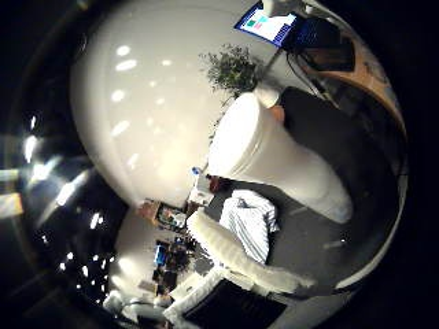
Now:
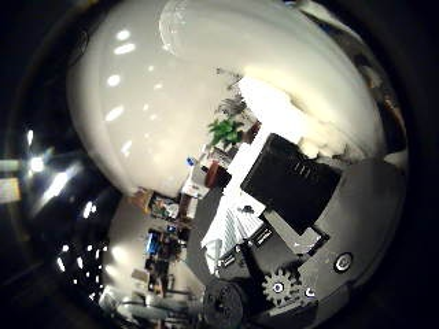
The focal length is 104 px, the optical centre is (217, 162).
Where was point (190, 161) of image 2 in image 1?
[195, 170]
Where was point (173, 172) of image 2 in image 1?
[179, 181]
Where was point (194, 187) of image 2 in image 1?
[199, 194]
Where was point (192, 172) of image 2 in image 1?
[198, 180]
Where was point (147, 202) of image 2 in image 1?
[154, 213]
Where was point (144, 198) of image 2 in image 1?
[151, 208]
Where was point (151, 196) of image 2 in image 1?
[158, 207]
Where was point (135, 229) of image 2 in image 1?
[142, 241]
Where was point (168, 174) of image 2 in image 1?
[174, 185]
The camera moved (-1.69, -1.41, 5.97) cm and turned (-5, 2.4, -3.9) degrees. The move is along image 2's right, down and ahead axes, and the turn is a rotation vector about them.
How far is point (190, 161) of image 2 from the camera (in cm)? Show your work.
In image 1: (195, 170)
Lens distortion: small
Corrected for the turn = (195, 170) rotated by (5, -2.4, 3.9) degrees = (190, 159)
Parallax in y = 159 - 161 = -2 px, too small to triangulate
Estimated depth: about 73.6 cm
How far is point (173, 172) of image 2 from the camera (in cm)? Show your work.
In image 1: (179, 181)
Lens distortion: small
Corrected for the turn = (179, 181) rotated by (5, -2.4, 3.9) degrees = (174, 169)
Parallax in y = 169 - 172 = -3 px, too small to triangulate
Estimated depth: about 137.5 cm
